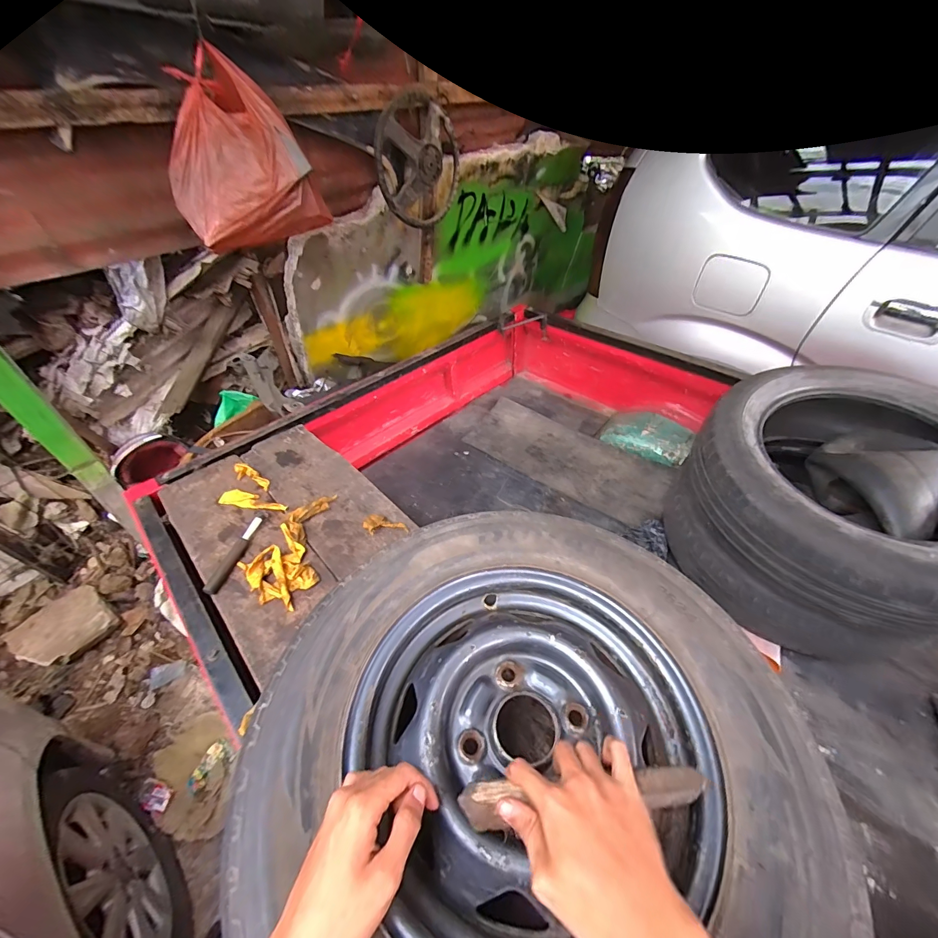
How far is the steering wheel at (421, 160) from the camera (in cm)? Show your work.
Edges: (404, 91), (427, 229)
Actual size ≈ 50.7 cm
Size in pixels = √((427 - 404)² + (229 - 91)²) = 140 px
Focal length ≈ 390 px
Distance from the camera = focal length · actual size / size in pixels = 390 · 50.7 / 140 = 141.2 cm
